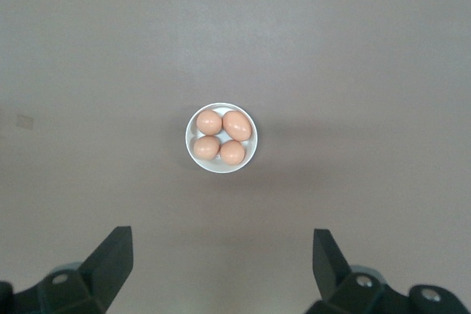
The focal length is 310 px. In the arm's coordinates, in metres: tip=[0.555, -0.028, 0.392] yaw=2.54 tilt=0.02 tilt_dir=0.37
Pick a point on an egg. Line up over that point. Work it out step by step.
Egg: pixel (236, 123)
Spot straight below the gripper: (239, 131)
Error right in the image ≈ -0.005 m
Error up in the image ≈ 0.015 m
Image right, in the arm's axes = (cos(yaw), sin(yaw)) = (cos(2.54), sin(2.54)) = (-0.824, 0.566)
Image up, in the arm's axes = (-sin(yaw), cos(yaw)) = (-0.566, -0.824)
Move = error right · image right + error up · image up = -0.005 · (-0.824, 0.566) + 0.015 · (-0.566, -0.824) = (-0.004, -0.015) m
New position = tip + move = (0.555, -0.028) + (-0.004, -0.015) = (0.551, -0.043) m
Length of the move = √((-0.004)² + (-0.015)²) = 0.016 m
Lined up before the move (within 0.02 m)? 0.016 < 0.02, so yes
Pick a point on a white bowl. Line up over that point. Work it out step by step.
White bowl: pixel (216, 166)
Spot straight below the gripper: (239, 131)
Error right in the image ≈ -0.040 m
Error up in the image ≈ -0.060 m
Image right, in the arm's axes = (cos(yaw), sin(yaw)) = (cos(2.54), sin(2.54)) = (-0.824, 0.566)
Image up, in the arm's axes = (-sin(yaw), cos(yaw)) = (-0.566, -0.824)
Move = error right · image right + error up · image up = -0.040 · (-0.824, 0.566) + (-0.060) · (-0.566, -0.824) = (0.067, 0.027) m
New position = tip + move = (0.555, -0.028) + (0.067, 0.027) = (0.622, -0.001) m
Length of the move = √(0.067² + 0.027²) = 0.072 m
Lined up before the move (within 0.02 m)? 0.072 ≥ 0.02, so no
